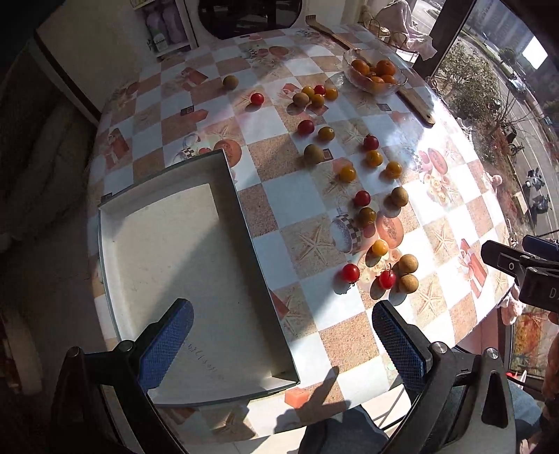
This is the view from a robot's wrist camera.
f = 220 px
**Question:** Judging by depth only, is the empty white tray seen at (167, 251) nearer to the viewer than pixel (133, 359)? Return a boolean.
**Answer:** False

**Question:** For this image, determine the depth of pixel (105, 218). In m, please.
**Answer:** About 0.244 metres from the camera.

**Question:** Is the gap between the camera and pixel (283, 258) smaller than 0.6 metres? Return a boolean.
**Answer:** True

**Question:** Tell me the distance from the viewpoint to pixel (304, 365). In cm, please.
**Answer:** 22.9 centimetres, roughly.

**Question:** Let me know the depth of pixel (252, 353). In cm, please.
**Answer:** Estimated at 22.9 centimetres.

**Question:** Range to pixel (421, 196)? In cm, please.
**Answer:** It's roughly 27.1 centimetres from the lens.

